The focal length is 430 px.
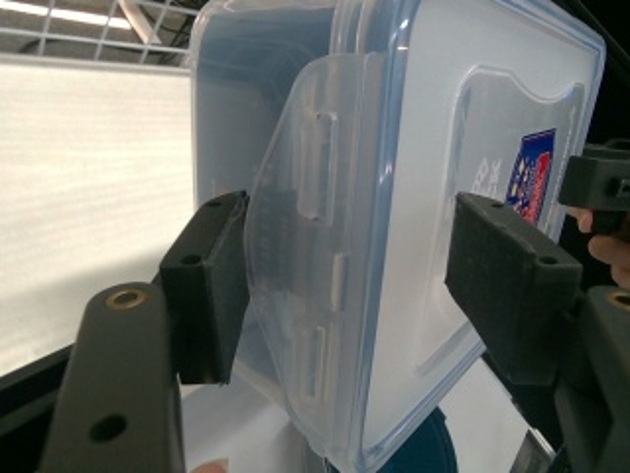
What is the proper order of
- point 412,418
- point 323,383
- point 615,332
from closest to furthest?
1. point 615,332
2. point 323,383
3. point 412,418

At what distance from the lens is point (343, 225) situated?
98 millimetres

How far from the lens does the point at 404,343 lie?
13.7 centimetres

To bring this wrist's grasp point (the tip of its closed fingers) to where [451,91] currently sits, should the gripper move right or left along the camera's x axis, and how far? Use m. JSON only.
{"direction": "right", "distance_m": 0.030}

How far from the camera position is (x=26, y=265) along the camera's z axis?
323 millimetres

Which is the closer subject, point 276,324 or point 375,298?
point 375,298

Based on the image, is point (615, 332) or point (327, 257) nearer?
point (615, 332)

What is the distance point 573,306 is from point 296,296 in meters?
0.064

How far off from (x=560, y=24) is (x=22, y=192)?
14.94 inches

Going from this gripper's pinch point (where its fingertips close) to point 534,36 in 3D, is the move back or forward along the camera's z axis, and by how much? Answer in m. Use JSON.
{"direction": "forward", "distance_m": 0.055}

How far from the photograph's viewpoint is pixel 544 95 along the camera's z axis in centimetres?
18.7

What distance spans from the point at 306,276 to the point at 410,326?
48 millimetres

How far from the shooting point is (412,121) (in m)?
0.099

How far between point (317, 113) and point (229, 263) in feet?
0.125

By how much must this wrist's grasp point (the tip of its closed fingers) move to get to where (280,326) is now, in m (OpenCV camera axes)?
(-0.017, 0.031, 0.017)

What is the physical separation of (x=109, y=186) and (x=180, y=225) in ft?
0.238

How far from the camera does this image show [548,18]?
16.4 cm

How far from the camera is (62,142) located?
1.245 feet

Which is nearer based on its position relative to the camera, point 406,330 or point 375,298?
point 375,298

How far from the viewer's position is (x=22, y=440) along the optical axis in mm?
63

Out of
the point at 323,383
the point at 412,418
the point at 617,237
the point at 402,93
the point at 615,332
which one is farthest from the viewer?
the point at 617,237

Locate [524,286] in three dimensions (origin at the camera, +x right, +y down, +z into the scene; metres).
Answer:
(0.037, 0.009, 0.075)

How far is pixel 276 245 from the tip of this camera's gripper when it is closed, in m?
0.020

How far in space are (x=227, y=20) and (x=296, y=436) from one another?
0.365 m

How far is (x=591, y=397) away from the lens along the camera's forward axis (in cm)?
6.8

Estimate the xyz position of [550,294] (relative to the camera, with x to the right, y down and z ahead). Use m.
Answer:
(0.042, 0.010, 0.074)

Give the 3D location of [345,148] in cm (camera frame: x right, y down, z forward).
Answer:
(0.7, -1.9, 9.3)
